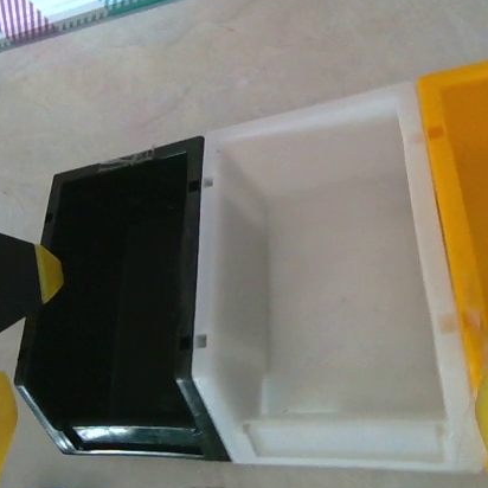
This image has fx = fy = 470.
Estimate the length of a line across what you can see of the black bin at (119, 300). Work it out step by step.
True size ≈ 17.8 cm
Opposite edges: (102, 163), (124, 452)
Size in the image = √((124 - 102)² + (452 - 163)²) = 290 px
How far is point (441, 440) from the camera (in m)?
0.20
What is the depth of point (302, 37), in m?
0.39
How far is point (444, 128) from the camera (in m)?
0.21
